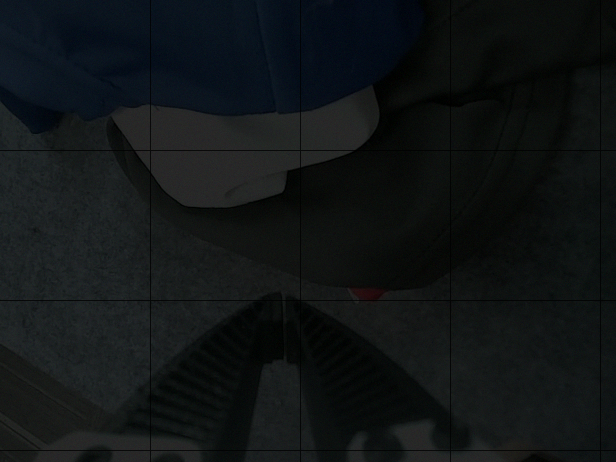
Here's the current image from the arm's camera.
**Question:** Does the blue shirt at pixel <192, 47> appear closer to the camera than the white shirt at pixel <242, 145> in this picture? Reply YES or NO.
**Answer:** YES

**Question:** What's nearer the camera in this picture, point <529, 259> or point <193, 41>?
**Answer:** Closer: point <193, 41>

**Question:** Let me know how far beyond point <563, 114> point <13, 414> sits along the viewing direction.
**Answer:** That's about 1.081 meters.

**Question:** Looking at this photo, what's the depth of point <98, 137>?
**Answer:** It's roughly 0.241 meters from the lens.

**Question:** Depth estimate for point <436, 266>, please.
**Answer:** I'd estimate 0.157 meters.

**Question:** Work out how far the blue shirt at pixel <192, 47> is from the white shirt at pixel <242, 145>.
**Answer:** Looks like 0.038 meters.

